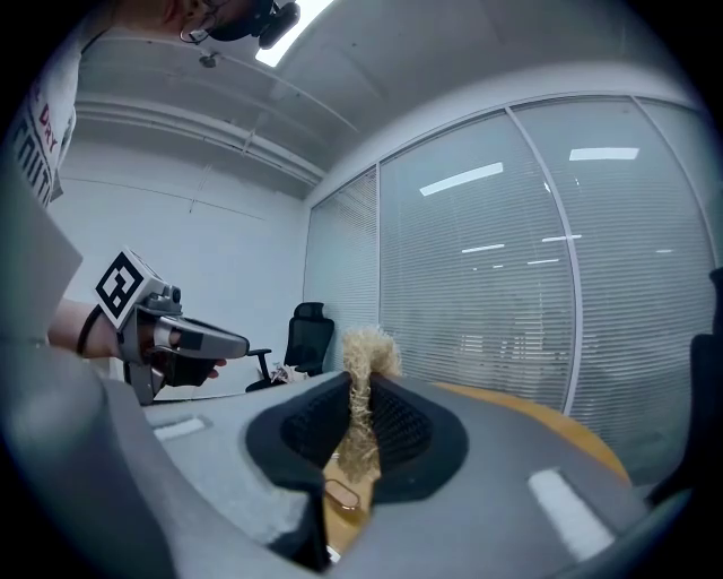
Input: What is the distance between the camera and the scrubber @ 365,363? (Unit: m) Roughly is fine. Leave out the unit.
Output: 0.10
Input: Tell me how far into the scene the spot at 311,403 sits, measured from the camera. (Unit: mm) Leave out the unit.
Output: 67
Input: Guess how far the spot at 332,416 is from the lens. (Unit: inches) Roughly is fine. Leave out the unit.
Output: 3
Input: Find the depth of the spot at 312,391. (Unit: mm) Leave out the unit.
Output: 76
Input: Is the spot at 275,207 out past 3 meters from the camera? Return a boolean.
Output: false
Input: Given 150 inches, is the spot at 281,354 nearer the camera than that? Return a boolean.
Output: true
